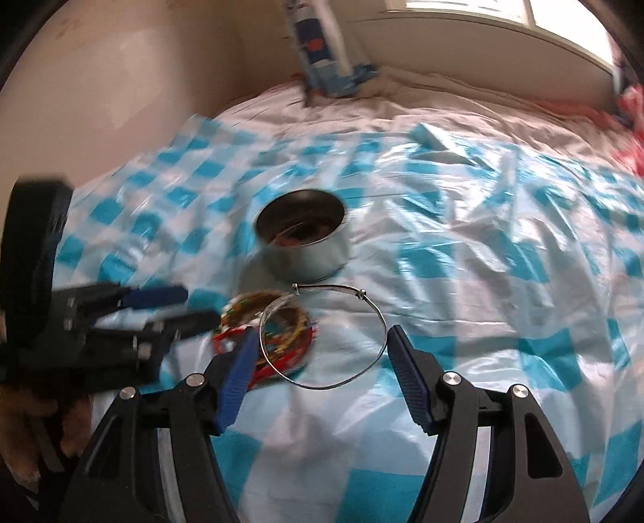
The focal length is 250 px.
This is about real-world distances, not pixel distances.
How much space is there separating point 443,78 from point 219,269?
3.403 ft

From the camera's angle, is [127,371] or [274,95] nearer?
[127,371]

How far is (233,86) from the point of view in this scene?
2.915 feet

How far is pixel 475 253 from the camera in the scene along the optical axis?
208 millimetres

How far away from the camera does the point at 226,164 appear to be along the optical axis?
0.499 metres

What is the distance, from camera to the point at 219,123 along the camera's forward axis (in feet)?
1.821

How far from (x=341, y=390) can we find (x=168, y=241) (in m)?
0.335

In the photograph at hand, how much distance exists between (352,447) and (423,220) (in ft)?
0.810

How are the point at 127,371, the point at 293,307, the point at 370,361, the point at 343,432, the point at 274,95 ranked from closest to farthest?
the point at 127,371, the point at 343,432, the point at 370,361, the point at 293,307, the point at 274,95

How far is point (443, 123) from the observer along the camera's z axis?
0.473m

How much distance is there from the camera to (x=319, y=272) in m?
0.235

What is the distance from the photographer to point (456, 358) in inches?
6.14

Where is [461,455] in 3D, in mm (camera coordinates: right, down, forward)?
(35, 46, 42)

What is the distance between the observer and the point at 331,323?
0.659 ft

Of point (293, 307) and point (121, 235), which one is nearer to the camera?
point (293, 307)

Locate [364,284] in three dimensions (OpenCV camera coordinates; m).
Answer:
(0.038, 0.013, 0.222)

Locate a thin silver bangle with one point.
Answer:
[330, 287]

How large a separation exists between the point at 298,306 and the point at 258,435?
0.108 m

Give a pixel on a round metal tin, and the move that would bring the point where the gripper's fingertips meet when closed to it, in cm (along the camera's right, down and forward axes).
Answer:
(306, 262), offset (-1.6, -4.4, 9.4)
